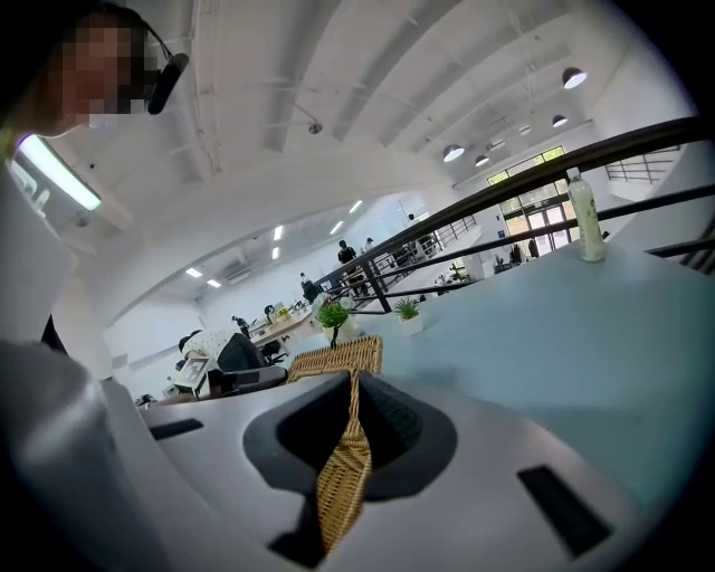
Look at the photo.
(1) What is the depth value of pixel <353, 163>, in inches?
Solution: Approximately 129.0 in.
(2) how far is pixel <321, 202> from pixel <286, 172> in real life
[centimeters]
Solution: approx 84.6 cm
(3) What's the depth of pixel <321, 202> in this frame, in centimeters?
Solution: Maybe 285.9 cm.
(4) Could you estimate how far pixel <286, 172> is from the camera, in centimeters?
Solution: Close to 253.5 cm.
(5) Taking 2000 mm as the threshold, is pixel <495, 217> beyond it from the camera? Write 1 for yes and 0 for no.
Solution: 1
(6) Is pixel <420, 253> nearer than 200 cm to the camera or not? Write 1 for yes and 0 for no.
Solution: 0
